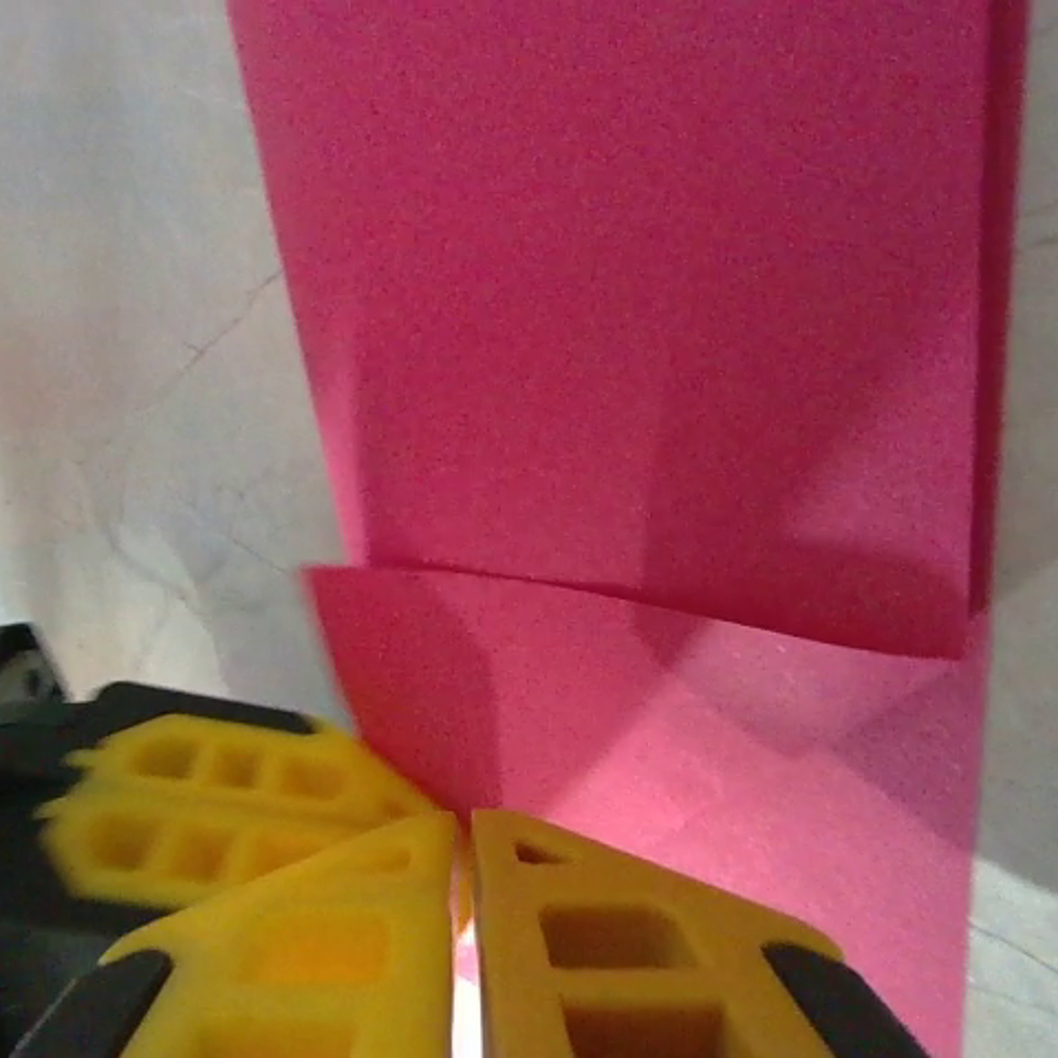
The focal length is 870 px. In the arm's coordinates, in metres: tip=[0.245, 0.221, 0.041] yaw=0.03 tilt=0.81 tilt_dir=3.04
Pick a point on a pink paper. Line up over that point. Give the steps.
Pink paper: pixel (538, 699)
Where the gripper would land: (634, 739)
Offset right in the image ≈ -0.015 m
Offset up in the image ≈ -0.001 m
Image right, in the arm's axes = (cos(yaw), sin(yaw)) = (cos(0.03), sin(0.03)) = (1.000, 0.030)
Image up, in the arm's axes = (-sin(yaw), cos(yaw)) = (-0.030, 1.000)
Move = offset right * image right + offset up * image up = -0.015 * (1.000, 0.030) + (-0.001) * (-0.030, 1.000) = (-0.015, -0.001) m
Target = tip + move = (0.245, 0.221) + (-0.015, -0.001) = (0.230, 0.220) m
Distance to move = sqrt((-0.015)^2 + (-0.001)^2) = 0.015 m
Already lined up (within 0.02 m)? 0.015 < 0.02, so yes
